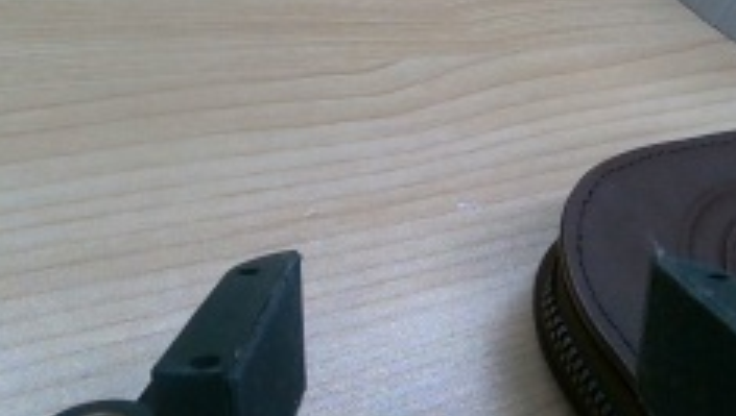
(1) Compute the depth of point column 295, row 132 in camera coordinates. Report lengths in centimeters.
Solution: 17.2 centimeters
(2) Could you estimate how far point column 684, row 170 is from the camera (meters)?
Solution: 0.146 meters
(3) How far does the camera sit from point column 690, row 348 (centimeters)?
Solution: 8.1 centimeters
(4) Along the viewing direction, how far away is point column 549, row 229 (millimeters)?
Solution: 164 millimeters
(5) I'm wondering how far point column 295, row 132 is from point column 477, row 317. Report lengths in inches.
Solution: 2.6 inches
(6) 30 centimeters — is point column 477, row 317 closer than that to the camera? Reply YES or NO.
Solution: YES
